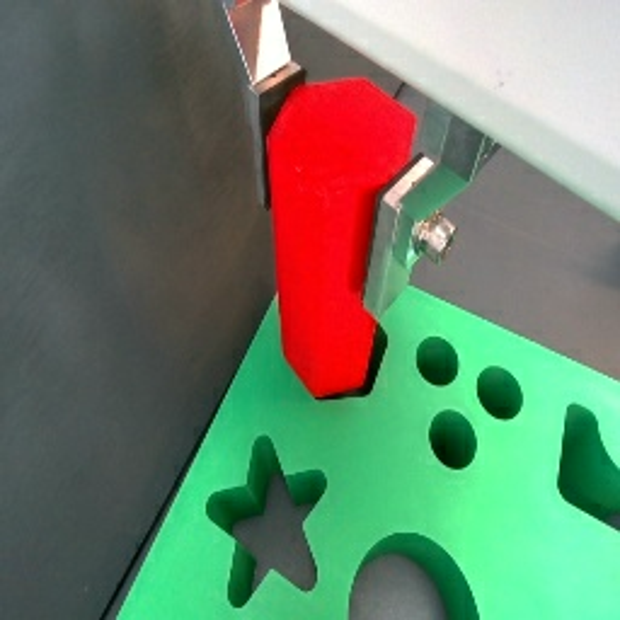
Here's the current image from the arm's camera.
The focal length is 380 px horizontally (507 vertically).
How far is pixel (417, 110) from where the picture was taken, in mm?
360
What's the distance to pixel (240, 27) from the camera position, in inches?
5
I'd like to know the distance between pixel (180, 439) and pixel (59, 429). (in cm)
6
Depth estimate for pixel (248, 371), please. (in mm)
204
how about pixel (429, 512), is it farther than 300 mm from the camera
no
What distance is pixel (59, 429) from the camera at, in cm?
19
